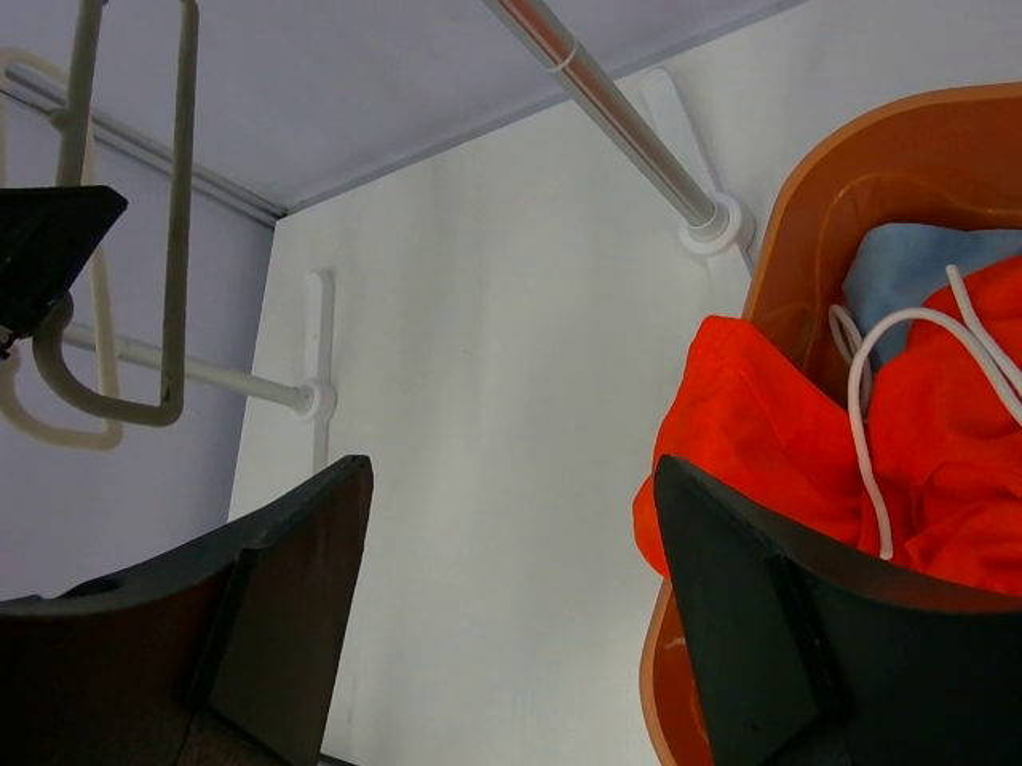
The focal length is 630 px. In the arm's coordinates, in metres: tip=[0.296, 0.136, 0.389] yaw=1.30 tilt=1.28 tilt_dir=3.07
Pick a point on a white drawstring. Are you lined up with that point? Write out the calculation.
White drawstring: pixel (998, 367)
Where the gripper would land if lowered straight down: (820, 563)
Gap right in the picture ≈ 0.117 m
Gap up in the picture ≈ 0.074 m
Picture right, in the arm's axes = (cos(yaw), sin(yaw)) = (cos(1.30), sin(1.30)) = (0.267, 0.964)
Picture up, in the arm's axes = (-sin(yaw), cos(yaw)) = (-0.964, 0.267)
Move = gap right × picture right + gap up × picture up = 0.117 × (0.267, 0.964) + 0.074 × (-0.964, 0.267) = (-0.040, 0.133) m
Goal = tip + move = (0.296, 0.136) + (-0.040, 0.133) = (0.256, 0.269) m
Distance to move = √((-0.040)² + 0.133²) = 0.139 m
Lined up (within 0.02 m)? 0.139 ≥ 0.02, so no
